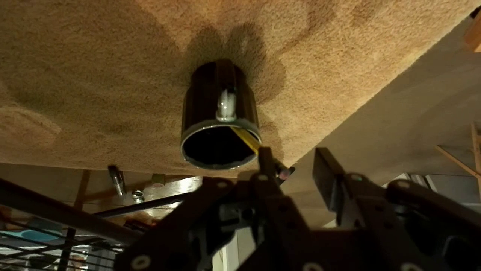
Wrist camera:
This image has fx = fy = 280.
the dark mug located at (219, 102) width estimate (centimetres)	6.4
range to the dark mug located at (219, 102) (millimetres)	206
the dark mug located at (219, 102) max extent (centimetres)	10.6
